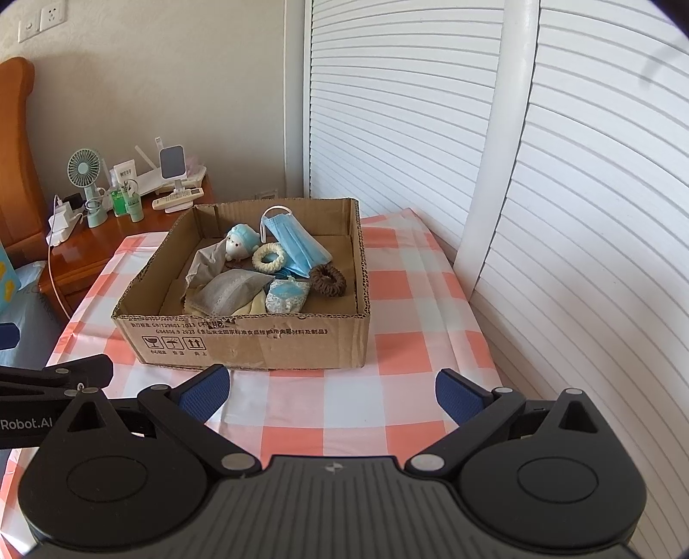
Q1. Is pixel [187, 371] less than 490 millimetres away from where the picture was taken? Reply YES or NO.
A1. YES

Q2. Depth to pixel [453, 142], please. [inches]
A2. About 17.2 inches

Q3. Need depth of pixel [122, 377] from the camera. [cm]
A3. About 30.1 centimetres

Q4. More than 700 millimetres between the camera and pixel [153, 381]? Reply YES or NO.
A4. NO

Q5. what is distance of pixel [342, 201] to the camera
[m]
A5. About 0.459 metres

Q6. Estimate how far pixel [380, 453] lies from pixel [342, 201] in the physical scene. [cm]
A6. About 34.4 centimetres

